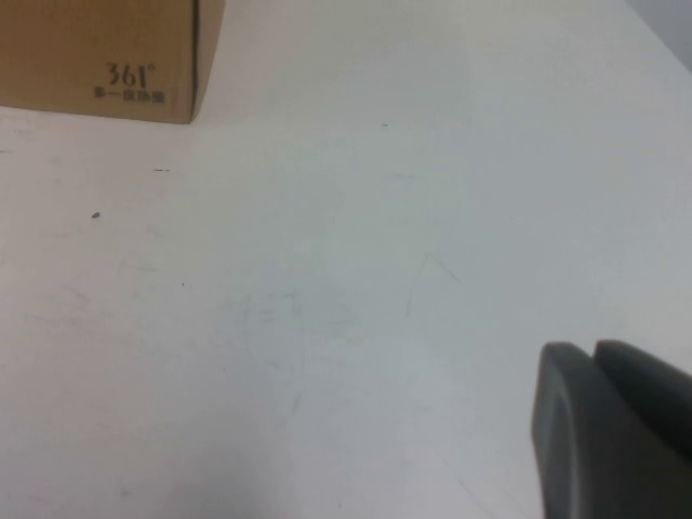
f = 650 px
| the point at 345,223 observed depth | 0.335 m |
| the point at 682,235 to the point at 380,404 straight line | 0.225 m |
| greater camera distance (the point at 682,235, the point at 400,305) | the point at 682,235 |
